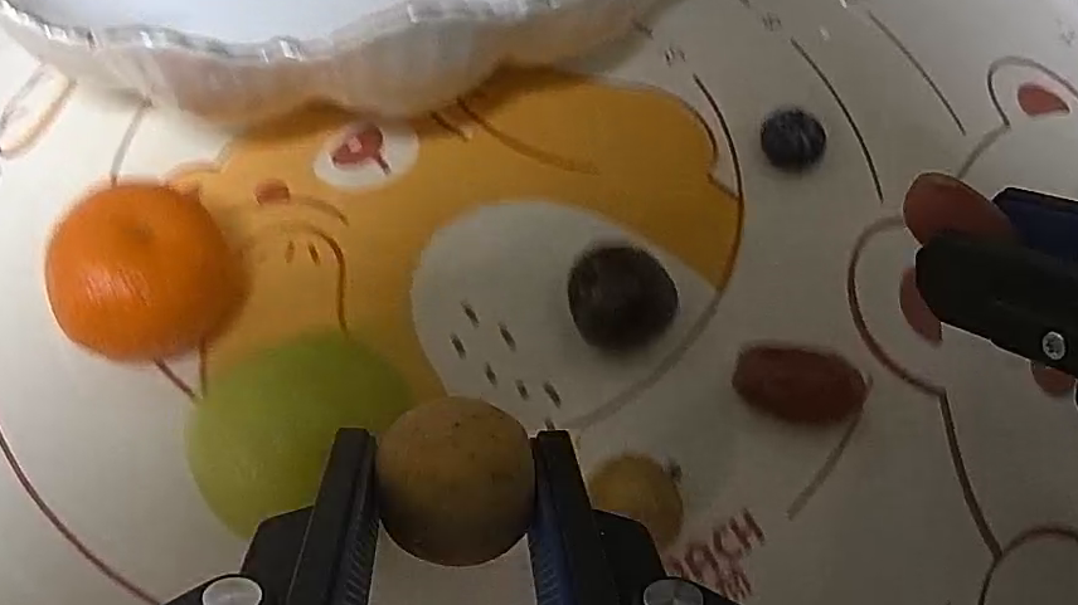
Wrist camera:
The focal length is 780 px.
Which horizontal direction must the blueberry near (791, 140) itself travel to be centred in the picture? Left
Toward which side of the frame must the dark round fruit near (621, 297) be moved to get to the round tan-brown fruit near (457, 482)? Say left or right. Left
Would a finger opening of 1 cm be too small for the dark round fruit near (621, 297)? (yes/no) Yes
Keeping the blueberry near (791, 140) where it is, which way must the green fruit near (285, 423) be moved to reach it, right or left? Right
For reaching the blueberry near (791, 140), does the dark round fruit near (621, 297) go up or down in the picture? Up
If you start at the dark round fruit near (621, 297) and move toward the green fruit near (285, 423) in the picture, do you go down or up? Down
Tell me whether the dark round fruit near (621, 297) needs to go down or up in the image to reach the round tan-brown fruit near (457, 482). Down
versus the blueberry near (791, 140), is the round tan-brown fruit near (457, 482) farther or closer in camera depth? Closer
